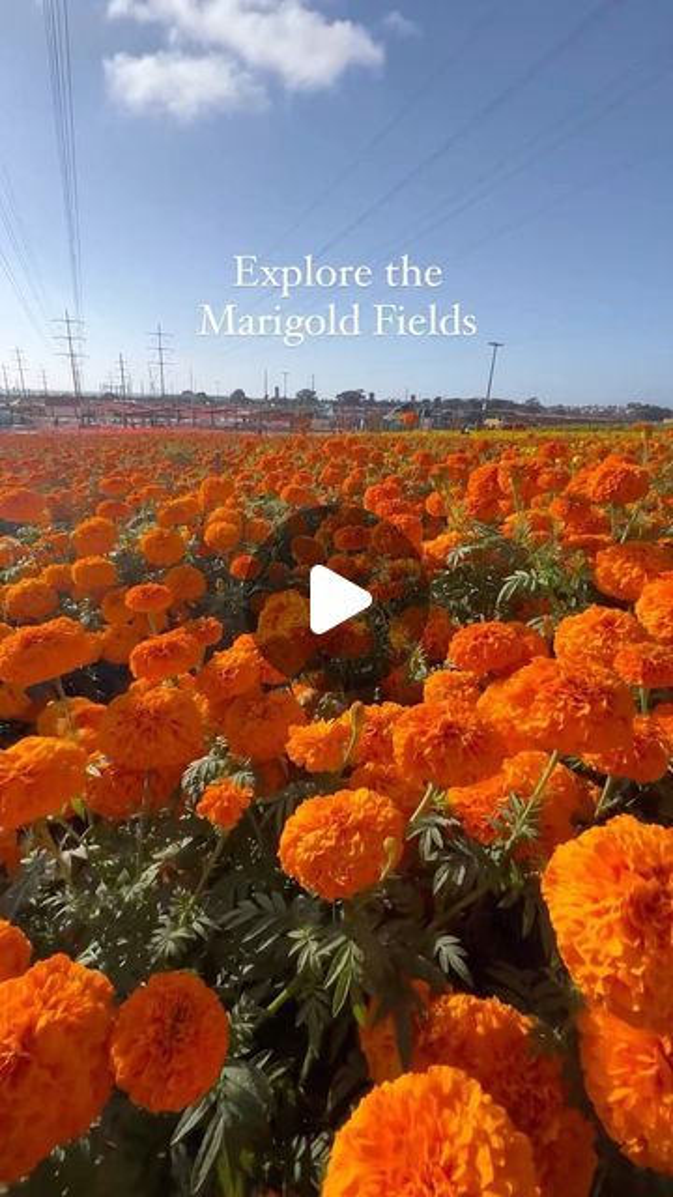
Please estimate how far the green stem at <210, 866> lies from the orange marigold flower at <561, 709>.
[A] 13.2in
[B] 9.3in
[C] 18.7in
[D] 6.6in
B

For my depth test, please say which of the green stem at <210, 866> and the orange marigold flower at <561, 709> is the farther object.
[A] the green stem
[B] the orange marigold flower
A

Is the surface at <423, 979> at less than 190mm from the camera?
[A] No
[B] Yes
A

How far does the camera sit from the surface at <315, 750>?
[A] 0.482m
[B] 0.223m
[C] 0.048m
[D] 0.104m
A

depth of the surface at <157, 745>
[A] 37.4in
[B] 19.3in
B

